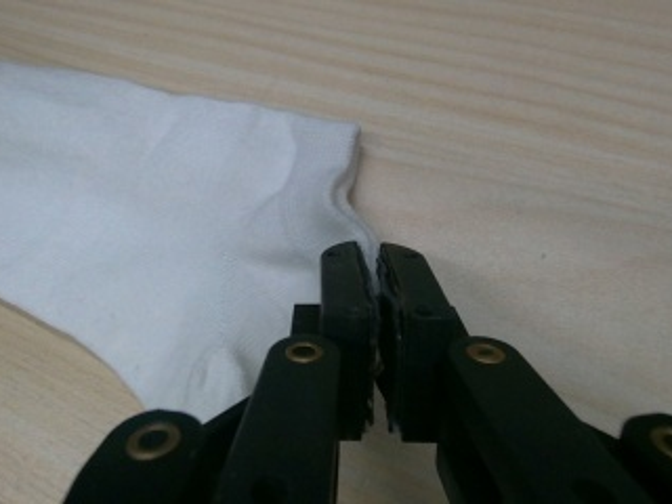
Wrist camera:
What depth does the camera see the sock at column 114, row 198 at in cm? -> 12.0 cm
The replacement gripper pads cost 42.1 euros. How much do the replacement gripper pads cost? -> 42.1 euros
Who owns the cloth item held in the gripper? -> Can't tell from the photo
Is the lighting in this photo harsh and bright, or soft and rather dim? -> Soft and rather dim
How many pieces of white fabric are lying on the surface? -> There is one piece of white fabric.
